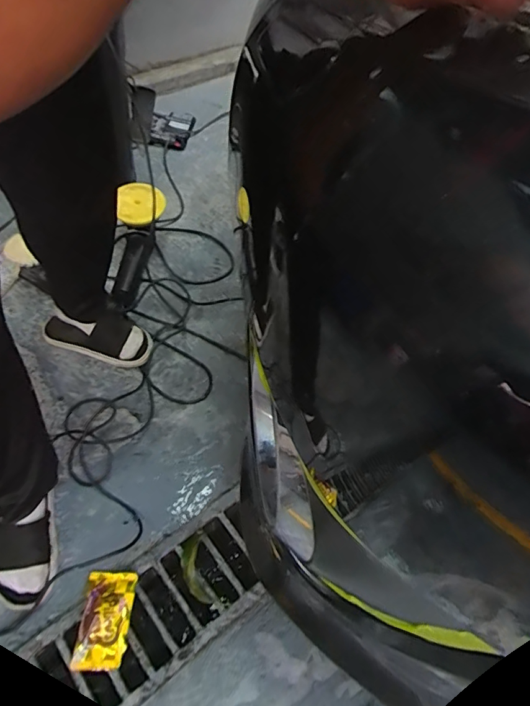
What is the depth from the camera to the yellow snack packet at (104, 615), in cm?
84.1
